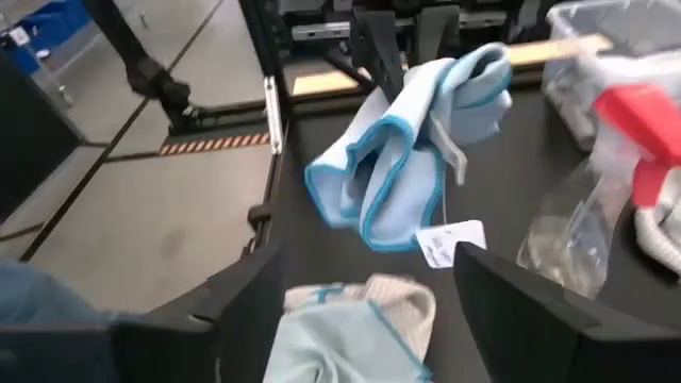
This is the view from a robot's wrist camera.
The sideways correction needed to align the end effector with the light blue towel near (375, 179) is 9 millimeters right.
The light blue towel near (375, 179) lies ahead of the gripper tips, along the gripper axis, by 95 millimeters.
